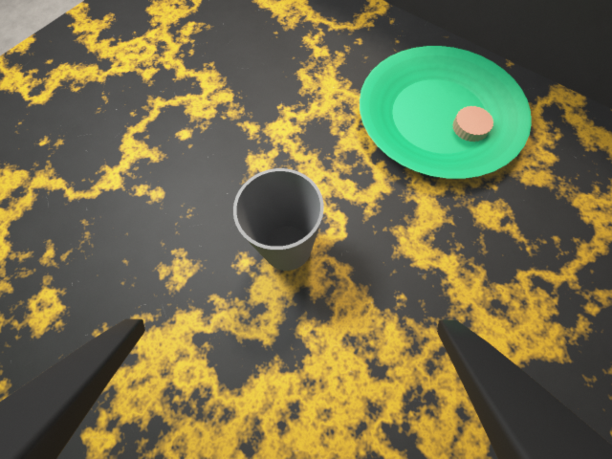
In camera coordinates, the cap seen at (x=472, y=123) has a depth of 0.448 m.
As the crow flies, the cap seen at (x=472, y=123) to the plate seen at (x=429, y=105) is 0.065 m.
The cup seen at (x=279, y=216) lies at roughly 0.397 m from the camera.
